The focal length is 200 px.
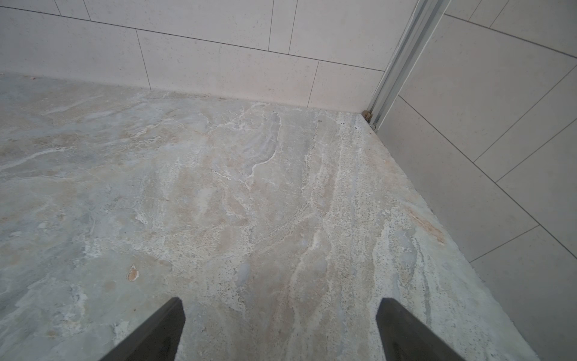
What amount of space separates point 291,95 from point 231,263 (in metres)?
0.34

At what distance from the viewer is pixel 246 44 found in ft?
1.12

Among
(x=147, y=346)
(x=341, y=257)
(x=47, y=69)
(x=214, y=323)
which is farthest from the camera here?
(x=47, y=69)

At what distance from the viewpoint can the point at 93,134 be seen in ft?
0.85

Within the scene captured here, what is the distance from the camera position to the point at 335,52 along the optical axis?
36.6 centimetres

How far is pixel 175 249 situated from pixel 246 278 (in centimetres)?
6.9

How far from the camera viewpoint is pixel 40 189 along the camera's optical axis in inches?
7.81

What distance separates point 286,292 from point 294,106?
0.34 meters

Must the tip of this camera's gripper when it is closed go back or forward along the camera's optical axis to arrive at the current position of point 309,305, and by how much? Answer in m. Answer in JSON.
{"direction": "forward", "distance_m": 0.078}

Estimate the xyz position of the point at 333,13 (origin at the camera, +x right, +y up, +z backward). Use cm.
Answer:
(8.7, 26.9, -32.7)

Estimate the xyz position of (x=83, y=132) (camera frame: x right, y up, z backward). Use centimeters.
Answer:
(-25.0, 7.1, -25.8)

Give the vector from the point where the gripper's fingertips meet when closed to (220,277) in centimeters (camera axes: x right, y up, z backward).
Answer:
(-5.2, -1.8, -8.0)

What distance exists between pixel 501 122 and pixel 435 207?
0.12m

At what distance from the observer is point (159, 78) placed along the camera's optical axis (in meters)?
0.36

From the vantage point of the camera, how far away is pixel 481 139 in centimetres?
25.1

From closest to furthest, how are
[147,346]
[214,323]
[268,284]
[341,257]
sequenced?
[147,346], [214,323], [268,284], [341,257]

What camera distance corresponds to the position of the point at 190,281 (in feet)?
0.55

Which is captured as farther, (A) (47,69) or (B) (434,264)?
(A) (47,69)

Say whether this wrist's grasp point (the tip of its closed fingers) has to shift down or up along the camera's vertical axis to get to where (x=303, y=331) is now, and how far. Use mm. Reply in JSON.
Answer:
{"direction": "down", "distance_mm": 52}

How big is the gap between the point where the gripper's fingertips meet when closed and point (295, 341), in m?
0.08

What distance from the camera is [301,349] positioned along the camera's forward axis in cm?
15.2

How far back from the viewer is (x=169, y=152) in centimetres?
26.1

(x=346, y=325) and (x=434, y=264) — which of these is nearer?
(x=346, y=325)

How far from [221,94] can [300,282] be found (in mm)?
352

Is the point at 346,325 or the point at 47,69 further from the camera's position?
the point at 47,69

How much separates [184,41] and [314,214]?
13.17 inches

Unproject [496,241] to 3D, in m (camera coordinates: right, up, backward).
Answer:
(0.247, -0.052, -0.230)
